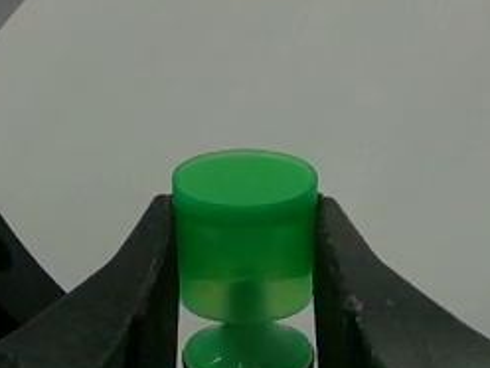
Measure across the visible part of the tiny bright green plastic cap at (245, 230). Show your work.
Actual span ≈ 3.0 cm
Edge pixels: (245, 151), (245, 321)
Apparent span = 321 − 151 = 170 px
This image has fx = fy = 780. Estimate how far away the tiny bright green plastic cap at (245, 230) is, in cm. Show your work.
Depth = focal length × actual span ÷ apparent span = 780 × 3.0 ÷ 170 = 13.8 cm
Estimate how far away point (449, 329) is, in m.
0.087
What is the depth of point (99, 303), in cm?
9.5
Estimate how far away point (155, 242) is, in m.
0.121
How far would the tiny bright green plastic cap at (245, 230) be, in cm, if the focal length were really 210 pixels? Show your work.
Depth = focal length × actual span ÷ apparent span = 210 × 3.0 ÷ 170 = 3.7 cm
